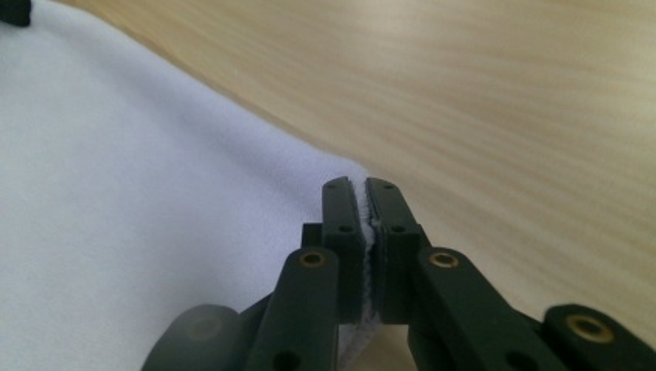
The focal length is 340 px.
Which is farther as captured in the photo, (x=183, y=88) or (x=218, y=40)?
(x=218, y=40)

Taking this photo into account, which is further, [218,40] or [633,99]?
[218,40]

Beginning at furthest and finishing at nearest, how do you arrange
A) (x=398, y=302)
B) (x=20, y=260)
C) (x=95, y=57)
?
(x=95, y=57), (x=20, y=260), (x=398, y=302)

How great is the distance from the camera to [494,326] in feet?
0.167

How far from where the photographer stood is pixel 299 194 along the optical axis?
0.138m

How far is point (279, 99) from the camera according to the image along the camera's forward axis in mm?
183

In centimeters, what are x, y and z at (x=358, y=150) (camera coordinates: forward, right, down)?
(15.6, 1.4, -1.6)

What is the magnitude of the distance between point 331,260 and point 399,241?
0.018 meters

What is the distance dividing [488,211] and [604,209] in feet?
0.131

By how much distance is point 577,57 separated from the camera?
0.521 ft

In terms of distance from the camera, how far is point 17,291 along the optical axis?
14.7 centimetres

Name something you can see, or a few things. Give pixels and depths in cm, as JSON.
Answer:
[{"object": "towel", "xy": [132, 215], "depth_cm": 15.9}]

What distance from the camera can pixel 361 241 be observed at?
76 mm

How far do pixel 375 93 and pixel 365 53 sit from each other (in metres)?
0.032

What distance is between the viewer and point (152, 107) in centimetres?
18.9

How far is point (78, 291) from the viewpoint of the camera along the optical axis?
13.7cm

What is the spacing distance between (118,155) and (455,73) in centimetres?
18.1

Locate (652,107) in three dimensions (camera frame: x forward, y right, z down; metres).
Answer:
(0.139, 0.134, -0.032)
